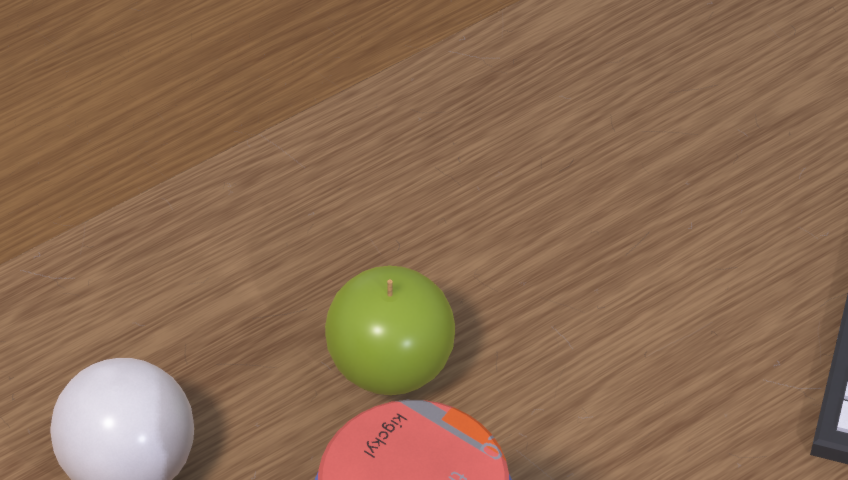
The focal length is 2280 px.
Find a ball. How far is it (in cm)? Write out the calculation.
Pixel: (122, 423)
Edge pixels: (52, 419), (192, 419)
Span in pixels = 192 − 52 = 140 px
True span ≈ 6.4 cm
Depth = focal length × true span ÷ span in pixels = 2280 × 6.4 ÷ 140 = 104.2 cm
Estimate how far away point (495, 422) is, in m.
1.11
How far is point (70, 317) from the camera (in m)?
1.15
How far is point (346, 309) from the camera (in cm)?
109.2
